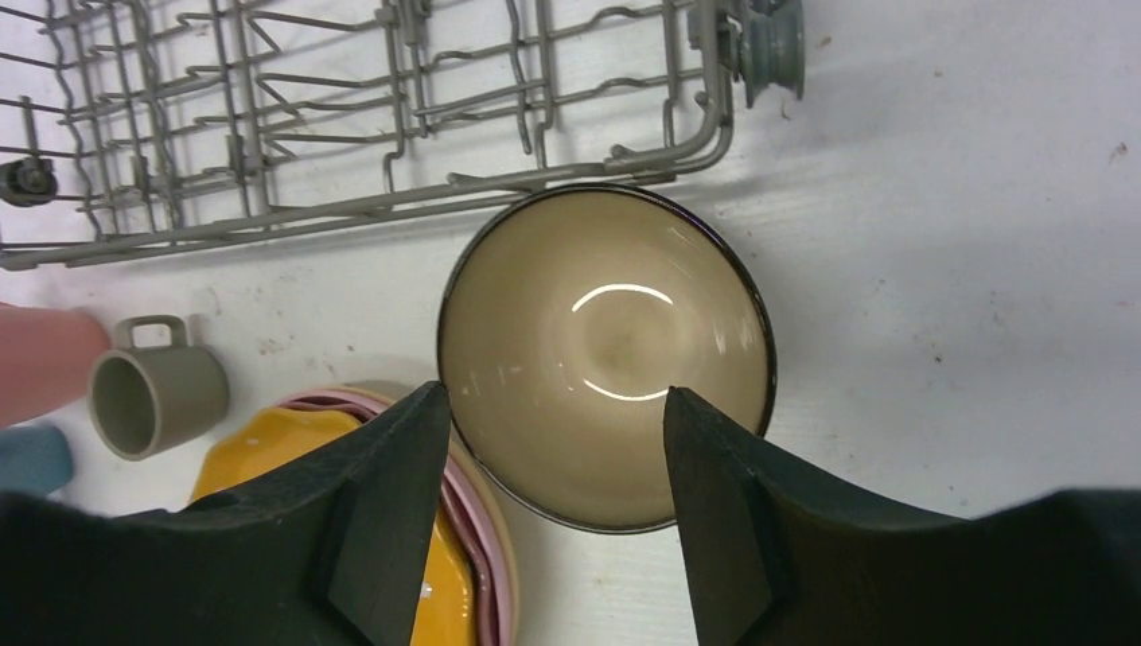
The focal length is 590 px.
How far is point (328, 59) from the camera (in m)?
0.313
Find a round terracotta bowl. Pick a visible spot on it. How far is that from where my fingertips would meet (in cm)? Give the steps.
Where the fingertips would meet: at (554, 393), depth ≈ 14.9 cm
Round terracotta bowl: at (604, 308), depth ≈ 27.3 cm
Ahead = object depth - fingertip depth = 27.3 - 14.9 = 12.4 cm
Right of the fingertips ≈ 2.1 cm
Down from the fingertips ≈ -2.4 cm
Total distance = √(ahead² + right² + down²) = √(12.4² + 2.1² + (-2.4)²) = 12.8 cm
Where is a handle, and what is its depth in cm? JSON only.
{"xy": [160, 319], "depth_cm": 36.1}
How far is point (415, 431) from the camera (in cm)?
11.4
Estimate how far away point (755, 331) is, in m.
0.208
